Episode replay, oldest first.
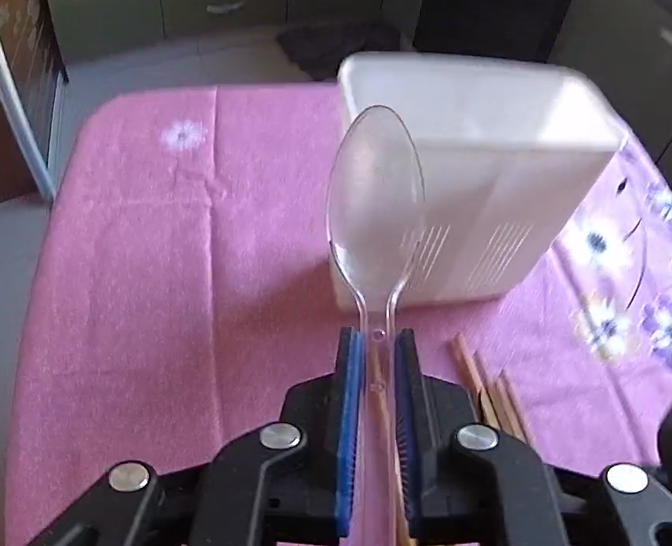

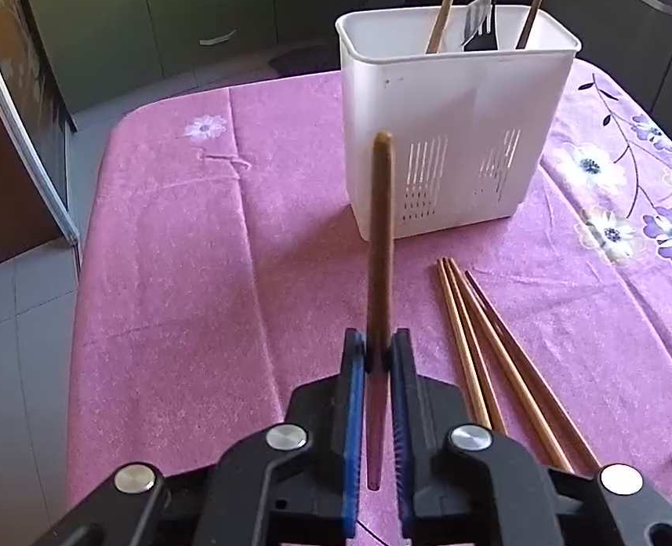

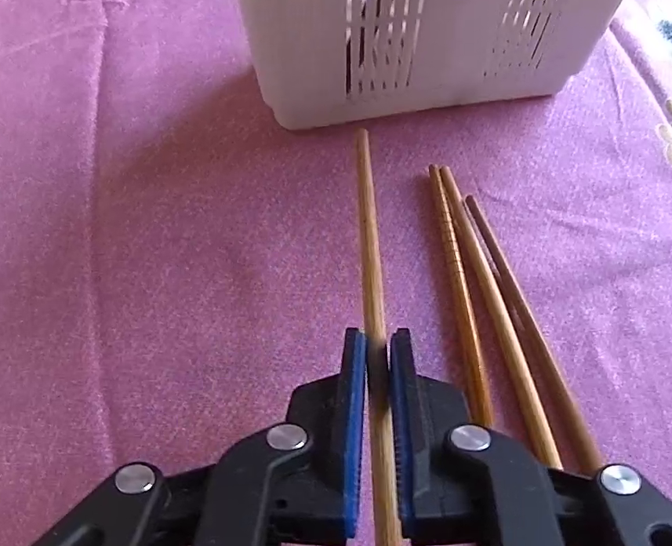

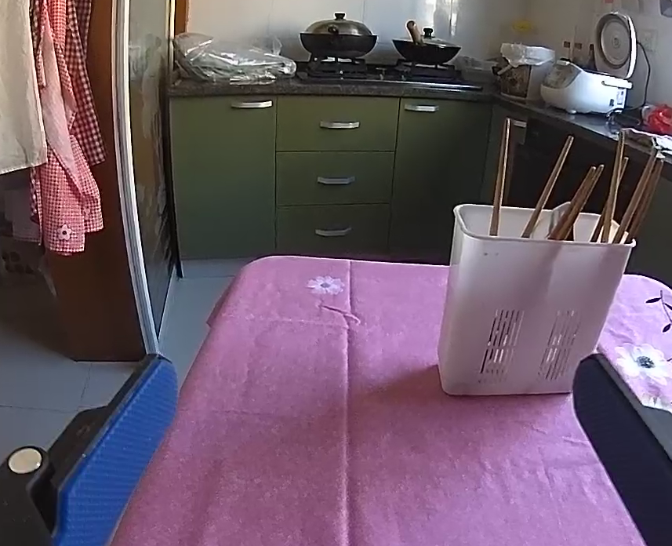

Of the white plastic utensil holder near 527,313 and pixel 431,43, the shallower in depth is the white plastic utensil holder near 527,313.
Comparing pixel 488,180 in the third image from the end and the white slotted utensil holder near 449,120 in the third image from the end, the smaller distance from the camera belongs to the white slotted utensil holder near 449,120 in the third image from the end.
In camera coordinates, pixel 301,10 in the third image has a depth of 12.4 cm.
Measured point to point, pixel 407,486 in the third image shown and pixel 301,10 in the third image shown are 12.3 cm apart.
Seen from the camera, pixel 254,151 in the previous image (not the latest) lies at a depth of 18.7 cm.
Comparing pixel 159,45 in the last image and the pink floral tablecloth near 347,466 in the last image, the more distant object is pixel 159,45 in the last image.
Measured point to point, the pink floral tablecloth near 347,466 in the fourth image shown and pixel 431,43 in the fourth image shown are 190.2 cm apart.
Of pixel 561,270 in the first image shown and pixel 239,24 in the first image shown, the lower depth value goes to pixel 561,270 in the first image shown.
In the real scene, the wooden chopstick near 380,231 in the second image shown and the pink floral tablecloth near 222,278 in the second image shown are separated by 25.2 cm, point to point.
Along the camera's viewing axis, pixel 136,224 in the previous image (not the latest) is 17.8 cm out.
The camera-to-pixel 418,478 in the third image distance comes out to 7.4 cm.
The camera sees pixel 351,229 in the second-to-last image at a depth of 17.5 cm.
